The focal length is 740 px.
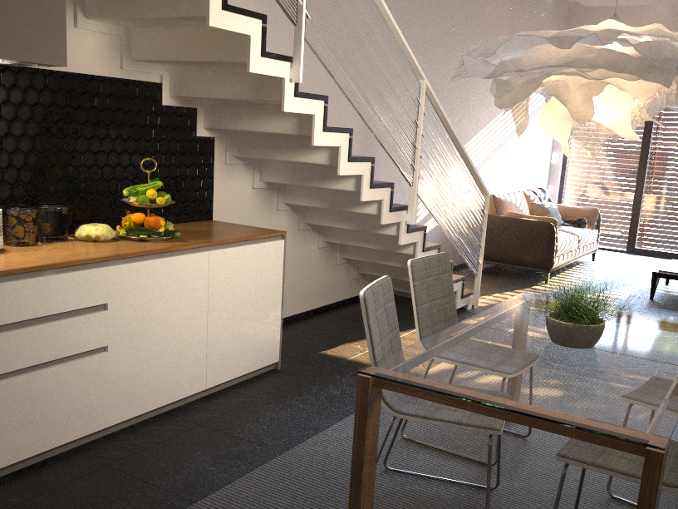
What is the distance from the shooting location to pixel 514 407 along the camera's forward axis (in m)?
2.25

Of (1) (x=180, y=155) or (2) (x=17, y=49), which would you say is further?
(1) (x=180, y=155)

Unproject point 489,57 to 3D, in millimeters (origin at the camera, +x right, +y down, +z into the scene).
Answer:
(604, -784, 2973)

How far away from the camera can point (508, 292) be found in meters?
7.52

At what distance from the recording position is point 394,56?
4.70 meters

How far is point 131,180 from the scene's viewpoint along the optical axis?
423 centimetres

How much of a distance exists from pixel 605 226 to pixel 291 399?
27.0ft

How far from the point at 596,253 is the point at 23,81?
29.2 ft

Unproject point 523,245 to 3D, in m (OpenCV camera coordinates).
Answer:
(2.05, -0.10, 8.14)

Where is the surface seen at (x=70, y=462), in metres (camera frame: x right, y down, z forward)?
(-1.20, 0.92, 3.26)

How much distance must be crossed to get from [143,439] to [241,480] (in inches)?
25.4

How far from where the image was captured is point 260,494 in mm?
3047

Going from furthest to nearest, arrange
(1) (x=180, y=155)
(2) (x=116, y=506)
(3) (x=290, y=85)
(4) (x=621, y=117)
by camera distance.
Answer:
(1) (x=180, y=155) → (3) (x=290, y=85) → (2) (x=116, y=506) → (4) (x=621, y=117)

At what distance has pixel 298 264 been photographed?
5803mm

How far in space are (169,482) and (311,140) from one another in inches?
90.5

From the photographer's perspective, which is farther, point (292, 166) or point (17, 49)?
point (292, 166)

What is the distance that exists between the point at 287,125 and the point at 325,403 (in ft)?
5.30

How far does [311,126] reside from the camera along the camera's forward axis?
4164 mm

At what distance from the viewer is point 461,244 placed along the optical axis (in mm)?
6110

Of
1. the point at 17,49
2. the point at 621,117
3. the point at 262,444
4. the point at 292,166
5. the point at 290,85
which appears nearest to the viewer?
the point at 621,117

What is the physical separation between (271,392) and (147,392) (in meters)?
0.80

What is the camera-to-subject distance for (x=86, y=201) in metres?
3.98

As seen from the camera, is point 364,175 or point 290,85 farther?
point 364,175
